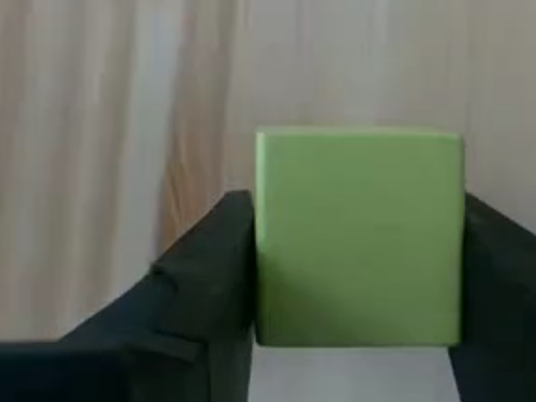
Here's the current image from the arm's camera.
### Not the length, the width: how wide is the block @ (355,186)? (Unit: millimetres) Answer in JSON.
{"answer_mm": 29}

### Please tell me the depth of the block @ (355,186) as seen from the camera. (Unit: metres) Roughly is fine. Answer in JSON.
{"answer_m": 0.08}

